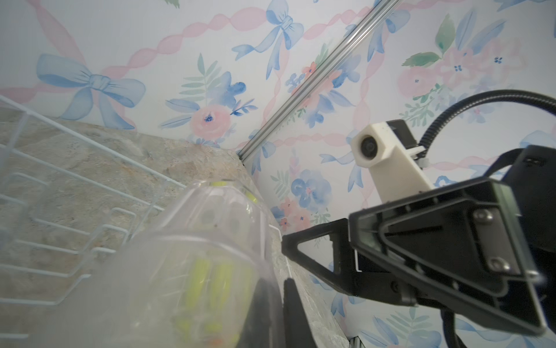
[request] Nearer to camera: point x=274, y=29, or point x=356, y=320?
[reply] Going with point x=274, y=29.
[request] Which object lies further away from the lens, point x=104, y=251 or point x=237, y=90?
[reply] Point x=237, y=90 is the more distant one.
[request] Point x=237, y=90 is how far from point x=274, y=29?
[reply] Around 0.168 m.
